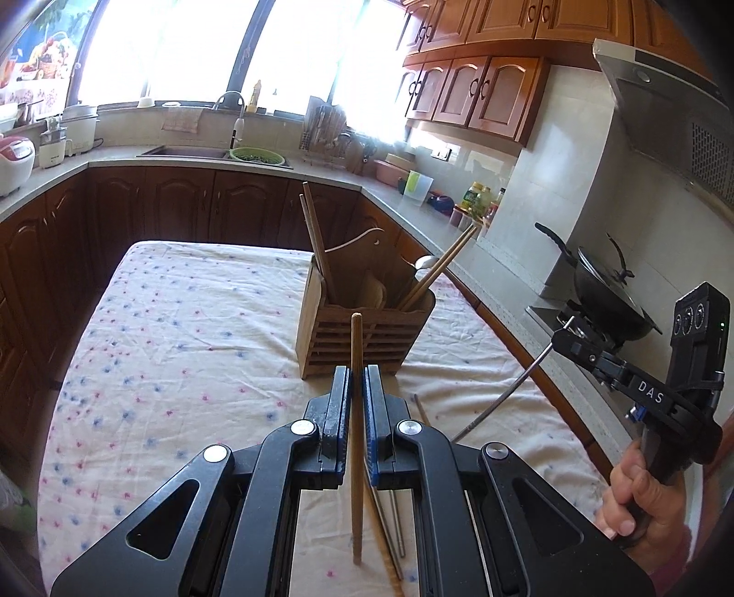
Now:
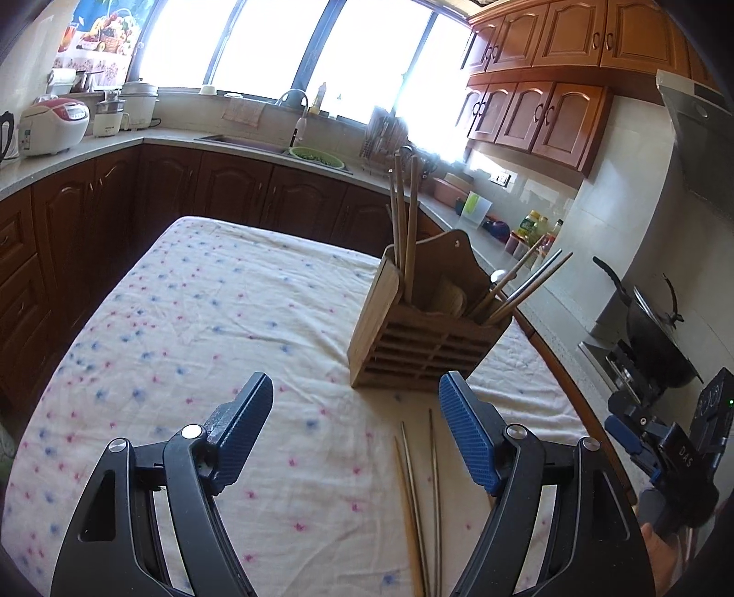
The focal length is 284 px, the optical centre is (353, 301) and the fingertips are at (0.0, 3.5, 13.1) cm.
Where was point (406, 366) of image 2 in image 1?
[345, 355]
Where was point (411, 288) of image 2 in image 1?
[334, 290]
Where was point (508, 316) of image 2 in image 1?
[429, 301]
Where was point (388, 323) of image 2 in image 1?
[319, 323]
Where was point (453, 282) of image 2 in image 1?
[376, 277]
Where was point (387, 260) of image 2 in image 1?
[313, 267]
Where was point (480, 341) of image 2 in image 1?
[407, 325]
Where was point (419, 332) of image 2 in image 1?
[349, 326]
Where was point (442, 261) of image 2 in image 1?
[363, 260]
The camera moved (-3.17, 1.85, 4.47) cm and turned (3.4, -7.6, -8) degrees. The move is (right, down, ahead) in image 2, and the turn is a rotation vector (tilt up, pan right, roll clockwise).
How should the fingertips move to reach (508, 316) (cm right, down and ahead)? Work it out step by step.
Match in image 1: (429, 301)
Lens distortion: too large to triangulate
Depth ≈ 27.7 cm
Right of the camera ≈ 16.9 cm
Down from the camera ≈ 1.6 cm
From the fingertips = (right, down, depth) − fingertips = (16.9, 1.6, 27.7) − (0.0, 3.5, 13.1) = (16.9, -1.9, 14.6) cm
Would the fingertips close on that exact spot? no
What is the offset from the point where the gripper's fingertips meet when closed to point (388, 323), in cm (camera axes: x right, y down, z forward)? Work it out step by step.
Match in image 1: (319, 323)
Lens distortion: small
Without the rotation = (319, 323) rotated by (-3.4, 7.6, 8) degrees = (353, 337)
Disparity in x = 353 − 388 = -35 px
Pixels from centre = 353 − 353 = 0 px
Depth = (focal length × move right − pixels from centre × move ahead) ÷ disparity = (284 × (-3.17) − 0 × 4.47) ÷ (-35) = (-900.28 − 0) ÷ (-35) = -900.28 ÷ (-35) = 25.7 cm
Right of the camera = (x − centre x) × depth ÷ focal length = (388 − 353) × 25.7 ÷ 284 = 3.2 cm
Down from the camera = (y − centre y) × depth ÷ focal length = (323 − 301) × 25.7 ÷ 284 = 2.0 cm
From the fingertips = (right, down, depth) − fingertips = (3.2, 2.0, 25.7) − (0.0, 3.5, 13.1) = (3.2, -1.5, 12.6) cm
Would the fingertips close on that exact spot? no
